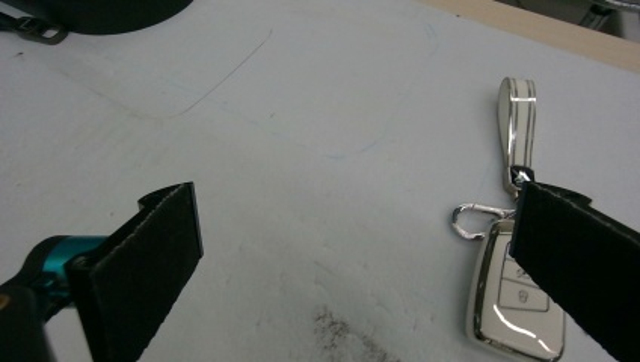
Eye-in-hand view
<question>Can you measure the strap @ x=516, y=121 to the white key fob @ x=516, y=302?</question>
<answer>0.119 metres</answer>
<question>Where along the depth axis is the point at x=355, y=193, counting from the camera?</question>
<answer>0.201 metres</answer>
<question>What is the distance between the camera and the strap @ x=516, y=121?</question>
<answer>0.214 metres</answer>
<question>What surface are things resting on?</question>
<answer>A scuffed, light grey surface</answer>
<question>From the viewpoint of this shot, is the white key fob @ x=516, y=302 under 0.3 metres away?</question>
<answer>yep</answer>
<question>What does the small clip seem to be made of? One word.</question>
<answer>Metal</answer>
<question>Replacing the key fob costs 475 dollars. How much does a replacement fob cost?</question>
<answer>A replacement fob costs 475 dollars.</answer>
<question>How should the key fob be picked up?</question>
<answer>Grip it gently by its sides so that no buttons get pressed.</answer>
